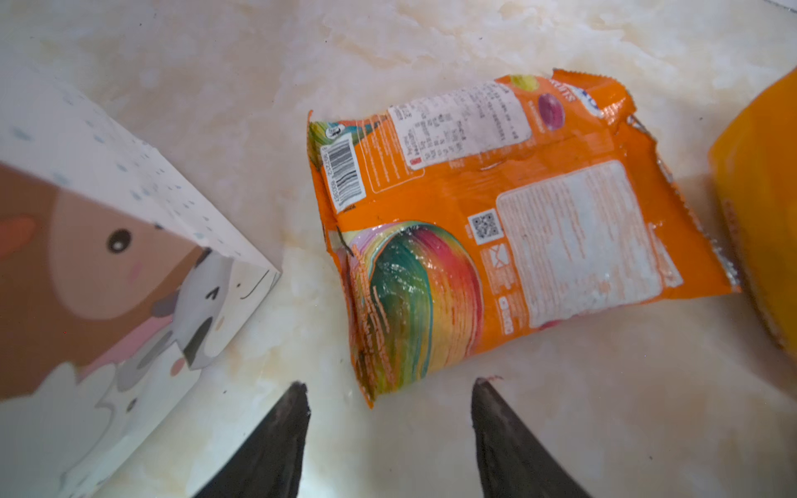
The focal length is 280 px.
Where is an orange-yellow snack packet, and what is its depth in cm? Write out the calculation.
Pixel: (507, 216)
Endpoints: (336, 265), (662, 162)
Size in the image = sqrt((662 - 336)**2 + (265 - 162)**2) = 342 px
True size ~ 14.9 cm
Depth = focal length * true size / size in the image = 280 * 14.9 / 342 = 12.2 cm
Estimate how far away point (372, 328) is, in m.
0.116
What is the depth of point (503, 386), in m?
0.126
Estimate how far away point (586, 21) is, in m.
0.201
